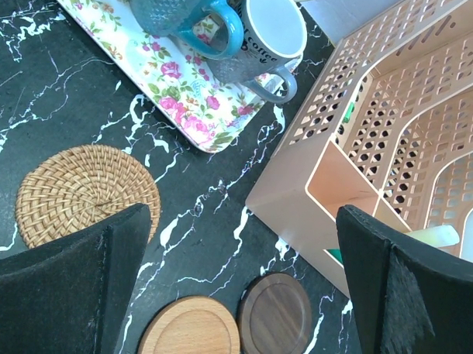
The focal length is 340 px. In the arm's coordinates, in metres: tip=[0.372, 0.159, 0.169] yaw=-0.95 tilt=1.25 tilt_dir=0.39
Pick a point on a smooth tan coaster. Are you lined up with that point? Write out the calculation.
Smooth tan coaster: at (193, 328)
Spot straight below the gripper: (136, 240)
Offset right in the picture ≈ 0.052 m
Offset up in the picture ≈ -0.069 m
Picture right, in the arm's axes = (cos(yaw), sin(yaw)) = (cos(-0.95), sin(-0.95)) = (0.582, -0.813)
Picture up, in the arm's axes = (-sin(yaw), cos(yaw)) = (0.813, 0.582)
Move = offset right × picture right + offset up × picture up = 0.052 × (0.582, -0.813) + (-0.069) × (0.813, 0.582) = (-0.026, -0.082) m
Goal = tip + move = (0.372, 0.159) + (-0.026, -0.082) = (0.346, 0.077) m
Distance to move = √((-0.026)² + (-0.082)²) = 0.086 m
Lined up (within 0.02 m)? 0.086 ≥ 0.02, so no
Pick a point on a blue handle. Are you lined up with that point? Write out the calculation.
Blue handle: at (218, 7)
Spot straight below the gripper: (136, 240)
Offset right in the picture ≈ 0.016 m
Offset up in the picture ≈ 0.169 m
Picture right, in the arm's axes = (cos(yaw), sin(yaw)) = (cos(-0.95), sin(-0.95)) = (0.582, -0.813)
Picture up, in the arm's axes = (-sin(yaw), cos(yaw)) = (0.813, 0.582)
Move = offset right × picture right + offset up × picture up = 0.016 × (0.582, -0.813) + 0.169 × (0.813, 0.582) = (0.147, 0.085) m
Goal = tip + move = (0.372, 0.159) + (0.147, 0.085) = (0.519, 0.244) m
Distance to move = √(0.147² + 0.085²) = 0.170 m
Lined up (within 0.02 m)? 0.170 ≥ 0.02, so no
